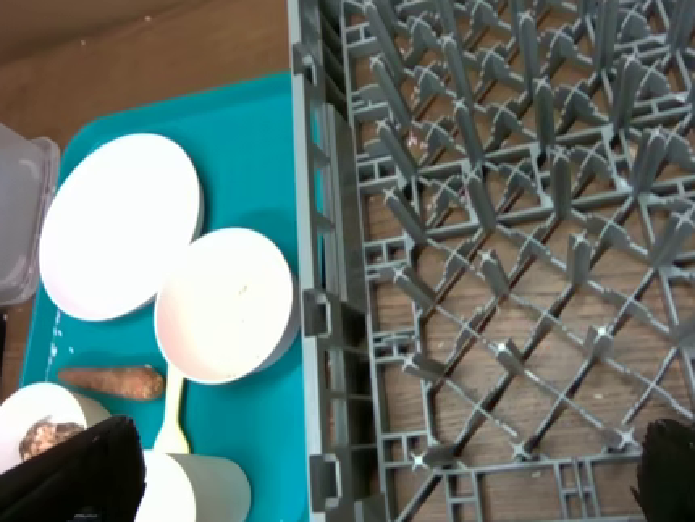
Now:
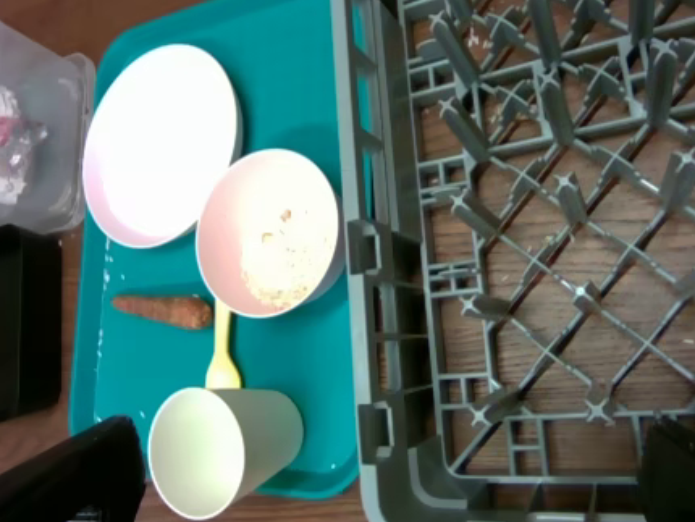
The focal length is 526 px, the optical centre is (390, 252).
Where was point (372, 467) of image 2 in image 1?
[322, 515]
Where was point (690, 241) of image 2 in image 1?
[595, 310]
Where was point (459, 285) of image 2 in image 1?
[400, 350]
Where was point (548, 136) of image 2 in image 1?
[475, 222]
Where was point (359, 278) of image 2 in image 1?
[312, 340]
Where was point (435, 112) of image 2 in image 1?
[380, 199]
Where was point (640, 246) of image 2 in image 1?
[554, 314]
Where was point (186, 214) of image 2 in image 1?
[143, 289]
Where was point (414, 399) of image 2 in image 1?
[360, 457]
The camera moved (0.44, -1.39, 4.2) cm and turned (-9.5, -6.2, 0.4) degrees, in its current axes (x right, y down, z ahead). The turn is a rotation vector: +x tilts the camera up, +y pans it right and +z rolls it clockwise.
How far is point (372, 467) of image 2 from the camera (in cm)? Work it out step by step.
In image 1: (322, 515)
Lens distortion: small
With the camera's turn undone = (322, 515) rotated by (9.5, 6.2, -0.4) degrees = (383, 412)
Disparity in y = 412 − 467 = -55 px
Pixels from centre = 412 − 252 = 160 px
Depth = (focal length × move down − pixels from centre × move ahead) ÷ disparity = (526 × (-1.39) − 160 × 4.2) ÷ (-55) = (-731.14 − 672) ÷ (-55) = -1403.14 ÷ (-55) = 25.5 cm
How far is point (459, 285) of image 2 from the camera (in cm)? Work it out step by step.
In image 1: (400, 350)
Lens distortion: small
With the camera's turn undone = (400, 350) rotated by (9.5, 6.2, -0.4) degrees = (457, 262)
Disparity in y = 262 − 285 = -23 px
Pixels from centre = 262 − 252 = 10 px
Depth = (focal length × move down − pixels from centre × move ahead) ÷ disparity = (526 × (-1.39) − 10 × 4.2) ÷ (-23) = (-731.14 − 42) ÷ (-23) = -773.14 ÷ (-23) = 33.6 cm
